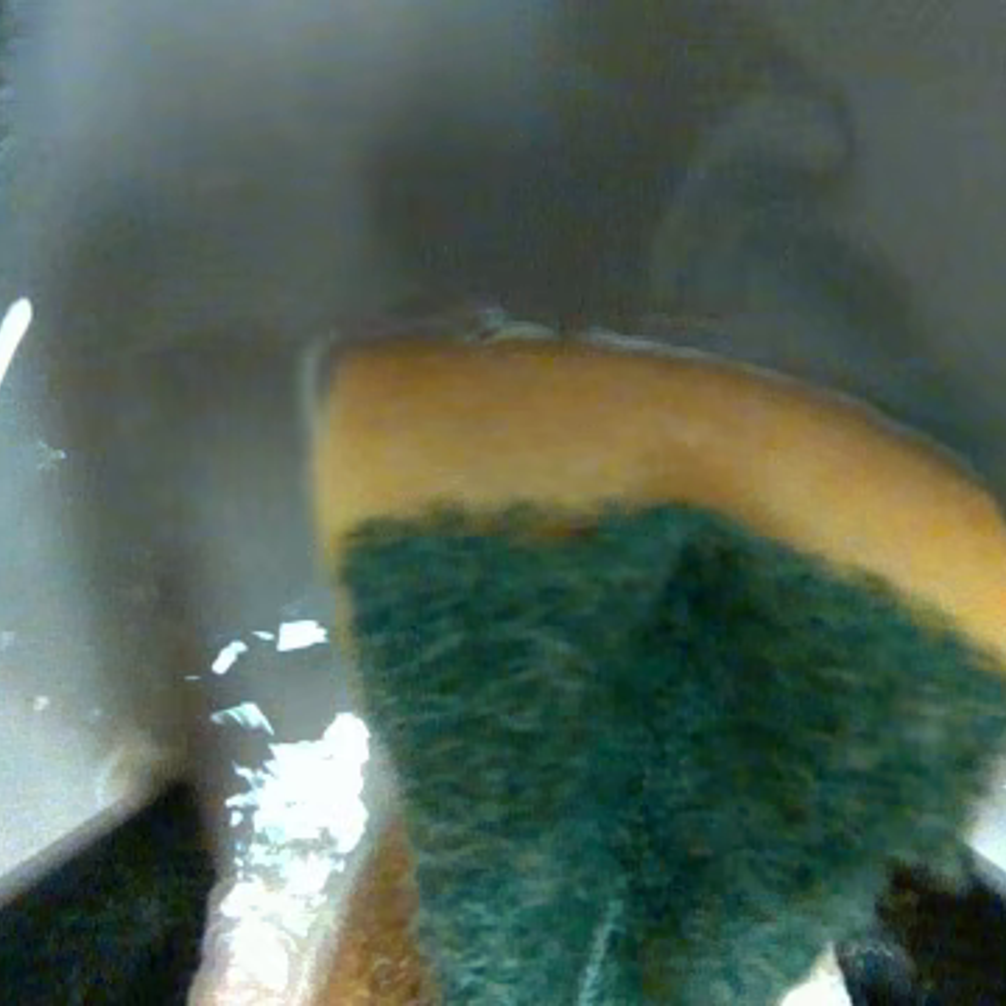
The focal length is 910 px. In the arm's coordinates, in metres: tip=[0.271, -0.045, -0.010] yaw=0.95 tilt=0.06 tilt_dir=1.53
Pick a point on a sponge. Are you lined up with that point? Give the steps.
Sponge: at (736, 560)
Going straight down, the gripper lands at: (506, 825)
Gap right in the picture ~ 0.015 m
Gap up in the picture ~ 0.039 m
Picture right, in the arm's axes = (cos(yaw), sin(yaw)) = (cos(0.95), sin(0.95)) = (0.582, 0.813)
Picture up, in the arm's axes = (-sin(yaw), cos(yaw)) = (-0.813, 0.582)
Move = gap right * picture right + gap up * picture up = 0.015 * (0.582, 0.813) + 0.039 * (-0.813, 0.582) = (-0.023, 0.035) m
Goal = tip + move = (0.271, -0.045) + (-0.023, 0.035) = (0.248, -0.010) m
Length of the move = sqrt((-0.023)**2 + 0.035**2) = 0.042 m
Lined up (within 0.02 m)? 0.042 >= 0.02, so no
